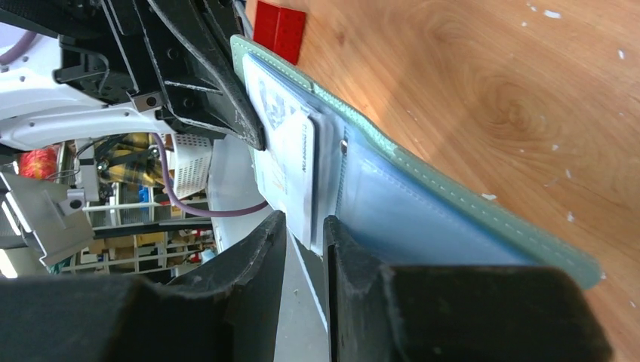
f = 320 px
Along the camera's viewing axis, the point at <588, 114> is 0.148 metres out.
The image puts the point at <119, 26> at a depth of 0.173 metres.
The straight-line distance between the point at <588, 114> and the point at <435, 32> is 0.111 metres.
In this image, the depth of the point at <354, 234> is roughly 0.137 metres.
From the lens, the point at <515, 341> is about 0.030 metres away.
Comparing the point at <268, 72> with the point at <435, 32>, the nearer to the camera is the point at <268, 72>.
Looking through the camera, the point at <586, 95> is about 0.148 metres away.
